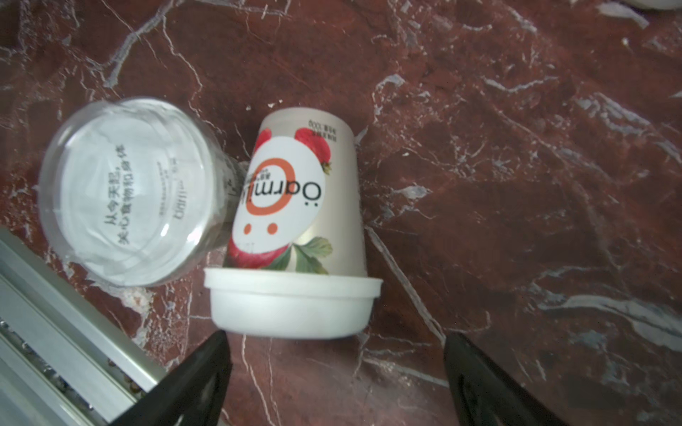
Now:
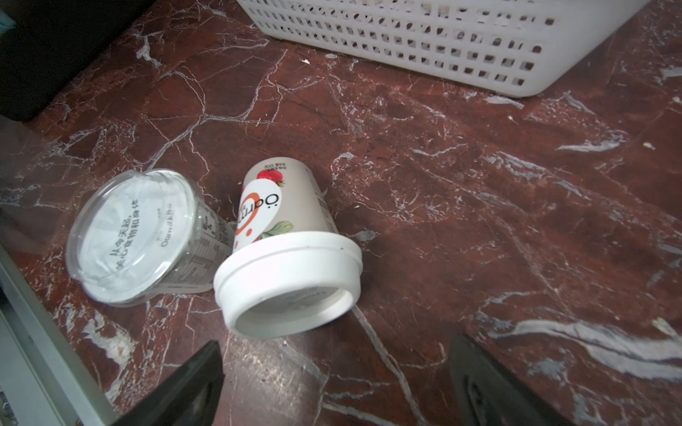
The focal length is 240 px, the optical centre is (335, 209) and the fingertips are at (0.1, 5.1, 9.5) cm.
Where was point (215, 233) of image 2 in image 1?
[235, 188]
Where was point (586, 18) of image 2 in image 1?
out of view
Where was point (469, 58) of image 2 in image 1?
out of view
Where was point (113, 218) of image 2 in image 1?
[94, 170]
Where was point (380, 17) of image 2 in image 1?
out of view
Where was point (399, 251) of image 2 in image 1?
[454, 214]
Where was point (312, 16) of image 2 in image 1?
out of view
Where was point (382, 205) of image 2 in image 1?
[438, 155]
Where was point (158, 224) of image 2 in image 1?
[164, 186]
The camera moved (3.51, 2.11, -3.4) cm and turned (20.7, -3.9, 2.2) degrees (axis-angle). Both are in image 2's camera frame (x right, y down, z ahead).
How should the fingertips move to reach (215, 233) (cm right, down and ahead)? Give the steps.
In image 1: (235, 188)
Lens distortion: small
With the camera's turn undone = (235, 188) rotated by (-20.7, 3.9, -2.2) degrees = (251, 280)
Parallax in y = 280 - 233 = 47 px
Pixels from centre = 280 - 209 = 71 px
Depth = (focal length * move down - pixels from centre * move ahead) / parallax = (240 * 2.11 - 71 * (-3.4)) / 47 = (506.4 - (-241.4)) / 47 = 747.8 / 47 = 15.9 cm
Right of the camera = (x - centre x) * depth / focal length = (215 - 335) * 15.9 / 240 = -8.0 cm
Down from the camera = (y - centre y) * depth / focal length = (233 - 209) * 15.9 / 240 = 1.6 cm
Offset = (right, down, depth) - fingertips = (-8.0, 1.6, 15.9) - (0.1, 5.1, 9.5) = (-8.1, -3.5, 6.4) cm
Between the fingers? no
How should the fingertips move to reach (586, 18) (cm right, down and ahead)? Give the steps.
In image 1: out of view, so can't triangulate
Depth by eye ~ 11.0 cm
Right of the camera ~ 11.6 cm
Down from the camera ~ -8.2 cm
Offset = (right, down, depth) - fingertips = (11.6, -8.2, 11.0) - (0.1, 5.1, 9.5) = (11.5, -13.3, 1.5) cm
Between the fingers? no
